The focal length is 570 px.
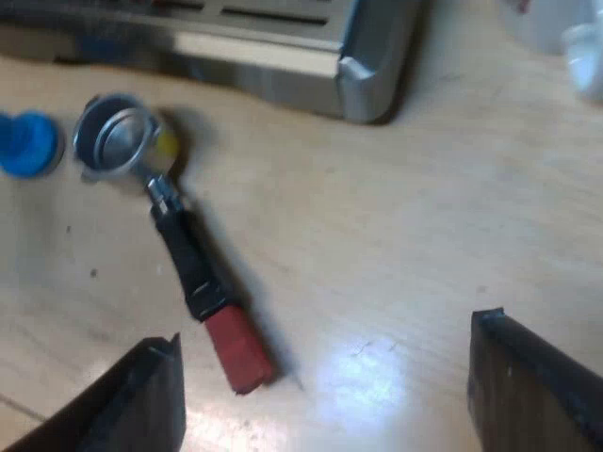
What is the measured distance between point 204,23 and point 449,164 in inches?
6.50

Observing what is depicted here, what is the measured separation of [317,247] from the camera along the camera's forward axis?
1.141 feet

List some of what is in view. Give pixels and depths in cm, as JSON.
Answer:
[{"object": "blue tamper", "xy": [25, 142], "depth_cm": 39.9}, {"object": "holder", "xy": [113, 138], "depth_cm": 38.3}]

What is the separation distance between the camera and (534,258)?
0.313 m

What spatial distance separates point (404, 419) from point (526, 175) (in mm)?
151

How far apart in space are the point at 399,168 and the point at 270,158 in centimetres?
8.3

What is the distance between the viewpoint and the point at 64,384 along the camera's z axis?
1.221ft

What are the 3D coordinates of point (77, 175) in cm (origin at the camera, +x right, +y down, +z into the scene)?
(-16.3, -4.3, 40.7)

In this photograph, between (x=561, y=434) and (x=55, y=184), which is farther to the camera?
(x=55, y=184)

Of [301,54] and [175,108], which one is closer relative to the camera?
[301,54]

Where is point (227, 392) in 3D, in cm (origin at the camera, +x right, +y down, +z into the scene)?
(-4.9, 9.2, 34.2)

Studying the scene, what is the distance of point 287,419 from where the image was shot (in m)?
0.329

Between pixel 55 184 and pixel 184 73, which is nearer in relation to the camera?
pixel 184 73

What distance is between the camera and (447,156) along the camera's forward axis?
34.0cm

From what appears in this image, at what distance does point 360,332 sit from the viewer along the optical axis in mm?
329

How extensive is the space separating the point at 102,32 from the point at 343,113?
16.0cm

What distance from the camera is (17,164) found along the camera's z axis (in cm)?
40.5

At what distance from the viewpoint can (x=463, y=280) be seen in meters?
0.321
